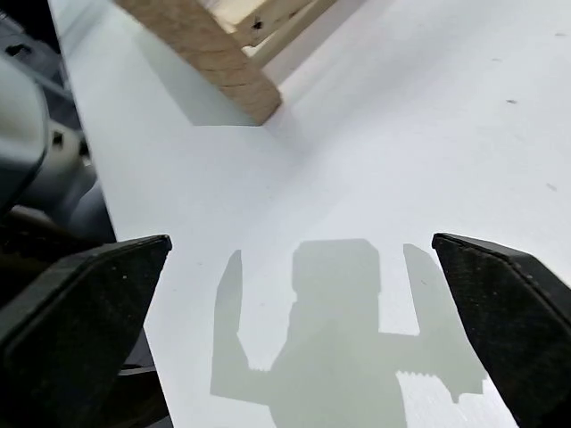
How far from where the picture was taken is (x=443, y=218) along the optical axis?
128 millimetres

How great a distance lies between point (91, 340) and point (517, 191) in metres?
0.160

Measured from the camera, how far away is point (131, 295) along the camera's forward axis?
0.078m

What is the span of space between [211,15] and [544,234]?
180mm

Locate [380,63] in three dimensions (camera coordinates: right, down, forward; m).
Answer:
(0.053, -0.100, 0.164)

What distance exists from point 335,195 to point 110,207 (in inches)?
8.04

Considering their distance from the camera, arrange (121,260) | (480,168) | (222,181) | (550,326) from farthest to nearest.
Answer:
(222,181) > (480,168) > (121,260) > (550,326)

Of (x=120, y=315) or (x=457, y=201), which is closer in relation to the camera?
(x=120, y=315)

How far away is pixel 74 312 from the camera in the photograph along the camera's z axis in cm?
5.7

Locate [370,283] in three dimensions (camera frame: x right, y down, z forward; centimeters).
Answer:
(3.9, 2.7, 13.4)

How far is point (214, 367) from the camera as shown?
153mm

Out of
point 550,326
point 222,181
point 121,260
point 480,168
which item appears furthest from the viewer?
point 222,181

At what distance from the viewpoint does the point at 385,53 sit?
16.3 cm

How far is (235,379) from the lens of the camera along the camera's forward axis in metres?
0.145

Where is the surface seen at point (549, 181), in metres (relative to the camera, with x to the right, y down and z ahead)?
(0.108, -0.020, 0.114)

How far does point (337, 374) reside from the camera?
12.8 cm

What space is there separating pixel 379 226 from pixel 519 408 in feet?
0.289

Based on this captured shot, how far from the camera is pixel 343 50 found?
17.9cm

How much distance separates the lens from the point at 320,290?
0.470 ft

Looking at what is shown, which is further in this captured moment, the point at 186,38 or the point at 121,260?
the point at 186,38

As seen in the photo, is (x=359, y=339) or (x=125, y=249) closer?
(x=125, y=249)

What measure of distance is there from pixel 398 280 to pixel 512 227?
5.2cm

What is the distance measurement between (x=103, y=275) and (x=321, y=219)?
0.351 feet
